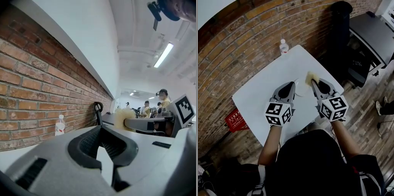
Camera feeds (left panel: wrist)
Question: How much distance separates the camera from the point at <103, 43>? Measure in centimetres.
Answer: 55.1 centimeters

Question: Which of the point at <70, 115> and the sponge near <122, 116> is at the front, depth-wise?
Answer: The sponge near <122, 116>

Question: Farther one, the point at <83, 64> or the point at <139, 67>?
Answer: The point at <139, 67>

Question: I need the actual distance from the sponge near <122, 116> to the point at <110, 100>, not the on-screen one. Measure in centimetres.
Answer: 229.7 centimeters

Question: Which object lies further away from the lens, the point at <106, 66> or the point at <110, 100>?
Answer: The point at <110, 100>

